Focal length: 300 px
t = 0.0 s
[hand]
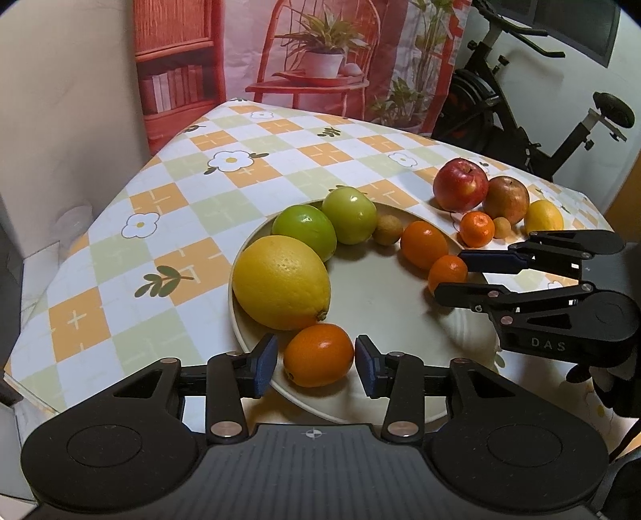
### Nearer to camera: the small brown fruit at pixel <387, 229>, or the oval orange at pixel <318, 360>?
The oval orange

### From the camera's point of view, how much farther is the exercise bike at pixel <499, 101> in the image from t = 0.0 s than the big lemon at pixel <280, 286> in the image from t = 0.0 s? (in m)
0.838 m

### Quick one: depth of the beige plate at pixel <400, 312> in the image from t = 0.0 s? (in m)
0.216 m

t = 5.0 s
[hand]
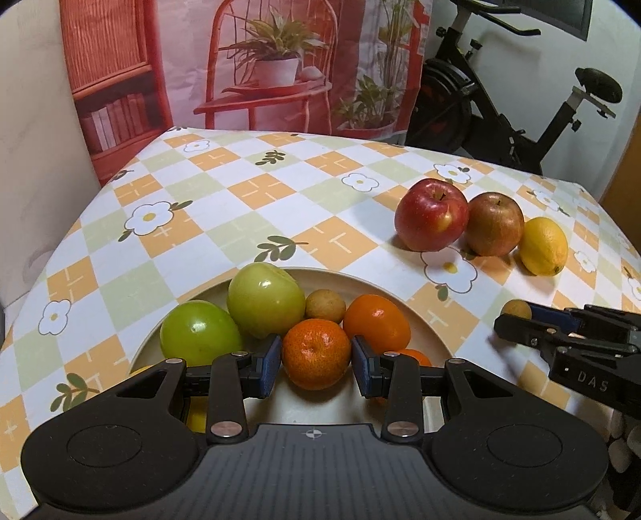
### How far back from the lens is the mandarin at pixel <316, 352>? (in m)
0.141 m

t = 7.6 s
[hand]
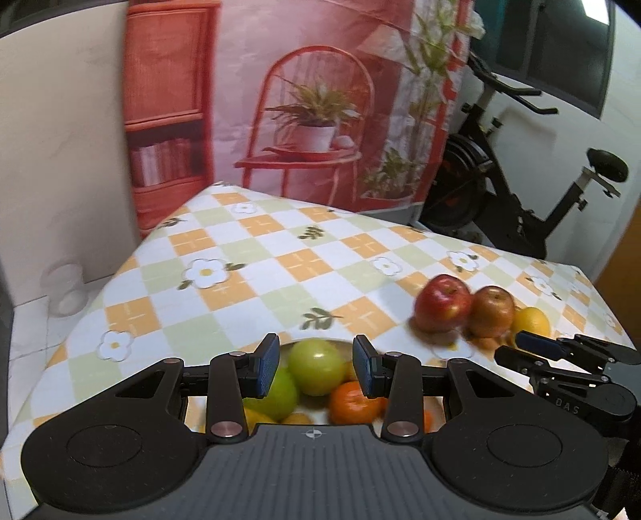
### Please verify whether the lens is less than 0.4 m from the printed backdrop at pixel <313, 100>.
No

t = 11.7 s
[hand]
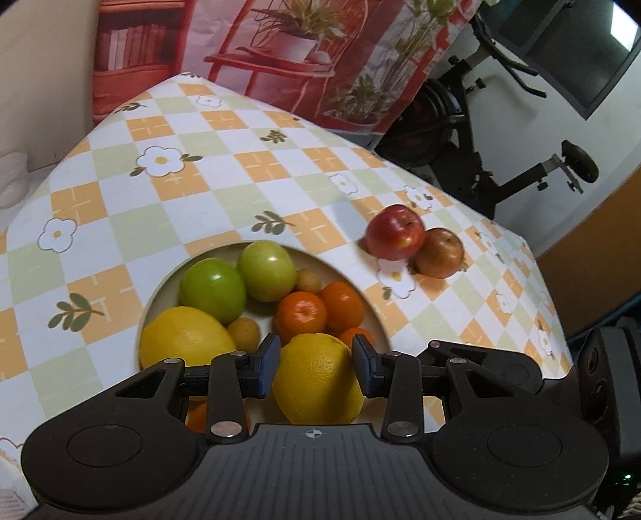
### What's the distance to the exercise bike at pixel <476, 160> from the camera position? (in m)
1.023 m

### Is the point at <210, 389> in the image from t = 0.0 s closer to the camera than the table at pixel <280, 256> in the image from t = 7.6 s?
Yes

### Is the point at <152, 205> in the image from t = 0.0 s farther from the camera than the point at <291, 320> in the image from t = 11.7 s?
Yes

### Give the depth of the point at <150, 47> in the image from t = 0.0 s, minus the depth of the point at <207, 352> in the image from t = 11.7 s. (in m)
0.297 m

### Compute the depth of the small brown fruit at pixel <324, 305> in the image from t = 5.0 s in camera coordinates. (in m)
0.177 m

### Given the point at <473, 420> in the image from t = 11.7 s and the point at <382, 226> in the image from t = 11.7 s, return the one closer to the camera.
The point at <473, 420> in the image from t = 11.7 s

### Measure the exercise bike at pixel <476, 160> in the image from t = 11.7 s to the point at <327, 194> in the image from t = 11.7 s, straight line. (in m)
0.976 m

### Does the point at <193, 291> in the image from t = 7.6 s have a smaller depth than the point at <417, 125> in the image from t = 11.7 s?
Yes

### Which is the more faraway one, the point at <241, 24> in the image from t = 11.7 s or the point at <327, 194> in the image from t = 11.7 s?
The point at <241, 24> in the image from t = 11.7 s

